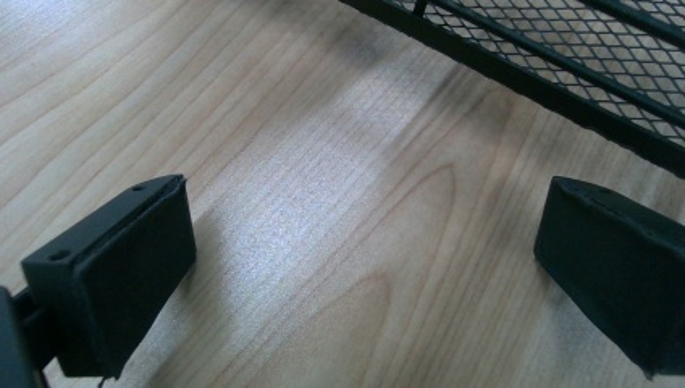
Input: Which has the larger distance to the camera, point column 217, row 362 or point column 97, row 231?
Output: Point column 217, row 362 is the more distant one.
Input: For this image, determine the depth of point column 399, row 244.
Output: Around 13.2 centimetres.
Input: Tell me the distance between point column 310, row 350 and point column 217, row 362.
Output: The distance is about 3.1 centimetres.
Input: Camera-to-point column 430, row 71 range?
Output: 16.0 centimetres or so.
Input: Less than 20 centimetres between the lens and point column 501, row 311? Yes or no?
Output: Yes
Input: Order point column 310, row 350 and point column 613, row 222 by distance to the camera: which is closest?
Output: The nearer one is point column 613, row 222.
